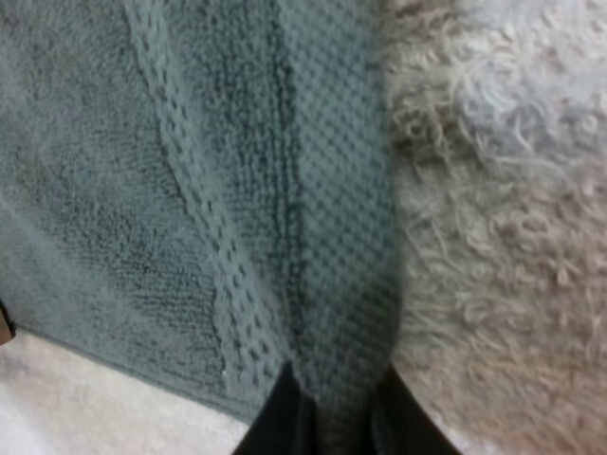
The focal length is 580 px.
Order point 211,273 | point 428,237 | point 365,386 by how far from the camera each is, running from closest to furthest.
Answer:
1. point 365,386
2. point 428,237
3. point 211,273

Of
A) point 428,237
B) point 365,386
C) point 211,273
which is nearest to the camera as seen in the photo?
point 365,386

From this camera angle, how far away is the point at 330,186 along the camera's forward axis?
0.358 feet

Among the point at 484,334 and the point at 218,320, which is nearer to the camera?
the point at 484,334

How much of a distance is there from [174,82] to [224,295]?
0.06 metres

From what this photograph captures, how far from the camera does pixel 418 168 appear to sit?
11.0 cm

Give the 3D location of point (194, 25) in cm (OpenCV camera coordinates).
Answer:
(-2.4, -4.3, 11.9)

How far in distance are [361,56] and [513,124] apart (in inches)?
1.19

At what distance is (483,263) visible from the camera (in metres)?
0.11

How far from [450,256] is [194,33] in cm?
6.9

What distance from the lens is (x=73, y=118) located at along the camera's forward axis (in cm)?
16.9

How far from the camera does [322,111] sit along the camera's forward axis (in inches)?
4.28

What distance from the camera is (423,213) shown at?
11.4 centimetres

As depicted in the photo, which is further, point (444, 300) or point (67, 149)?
point (67, 149)

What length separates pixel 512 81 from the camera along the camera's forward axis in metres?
0.09

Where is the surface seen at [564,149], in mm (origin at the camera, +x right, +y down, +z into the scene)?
(41, -14, 94)

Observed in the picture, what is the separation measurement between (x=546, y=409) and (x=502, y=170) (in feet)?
0.16

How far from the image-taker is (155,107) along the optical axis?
0.14 metres

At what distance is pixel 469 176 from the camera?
0.10m

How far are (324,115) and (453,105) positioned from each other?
0.02 meters

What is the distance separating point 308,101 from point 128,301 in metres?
0.11

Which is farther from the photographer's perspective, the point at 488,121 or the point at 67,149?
the point at 67,149

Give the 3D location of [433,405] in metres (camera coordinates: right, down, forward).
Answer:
(0.028, 0.038, 0.132)
